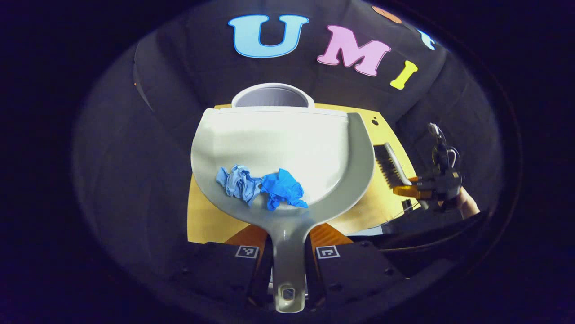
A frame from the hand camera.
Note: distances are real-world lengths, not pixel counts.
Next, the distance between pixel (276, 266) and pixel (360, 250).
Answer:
58 millimetres
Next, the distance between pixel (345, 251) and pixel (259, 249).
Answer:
53 millimetres
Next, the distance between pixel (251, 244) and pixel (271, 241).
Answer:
18 millimetres
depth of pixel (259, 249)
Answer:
74 millimetres
